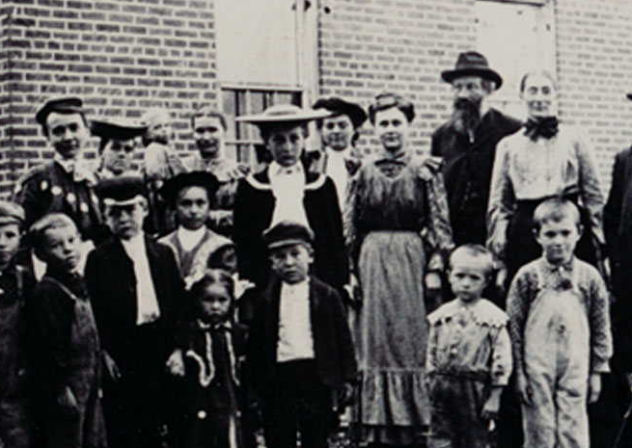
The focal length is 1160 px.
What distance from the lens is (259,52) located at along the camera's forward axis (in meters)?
8.75

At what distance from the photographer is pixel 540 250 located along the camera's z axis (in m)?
6.06

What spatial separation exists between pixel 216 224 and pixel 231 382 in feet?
4.32

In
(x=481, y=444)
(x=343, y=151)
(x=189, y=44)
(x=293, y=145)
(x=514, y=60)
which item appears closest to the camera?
(x=481, y=444)

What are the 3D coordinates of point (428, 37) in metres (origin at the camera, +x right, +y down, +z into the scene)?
(0.93, -1.54, 9.50)

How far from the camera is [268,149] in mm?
6129

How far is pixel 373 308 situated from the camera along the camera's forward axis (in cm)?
643

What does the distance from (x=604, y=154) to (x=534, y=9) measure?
4.90 feet

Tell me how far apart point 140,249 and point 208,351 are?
53 centimetres

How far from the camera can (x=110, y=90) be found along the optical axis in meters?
7.96

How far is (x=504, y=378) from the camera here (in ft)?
15.6

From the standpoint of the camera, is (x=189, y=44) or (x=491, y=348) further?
(x=189, y=44)

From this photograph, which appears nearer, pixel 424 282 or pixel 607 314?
pixel 607 314

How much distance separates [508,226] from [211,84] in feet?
9.96

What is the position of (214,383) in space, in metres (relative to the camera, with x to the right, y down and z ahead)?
(-0.44, 0.70, 5.03)

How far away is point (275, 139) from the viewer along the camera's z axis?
19.2 feet

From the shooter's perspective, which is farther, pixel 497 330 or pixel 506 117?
pixel 506 117

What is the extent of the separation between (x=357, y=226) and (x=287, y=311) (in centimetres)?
159

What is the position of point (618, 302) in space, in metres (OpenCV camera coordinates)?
(1.66, 0.43, 6.31)

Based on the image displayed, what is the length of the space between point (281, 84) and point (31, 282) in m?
4.42

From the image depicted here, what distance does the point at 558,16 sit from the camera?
33.8ft

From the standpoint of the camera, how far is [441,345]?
4.83 metres

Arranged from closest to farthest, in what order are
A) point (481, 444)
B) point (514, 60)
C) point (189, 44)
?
point (481, 444), point (189, 44), point (514, 60)
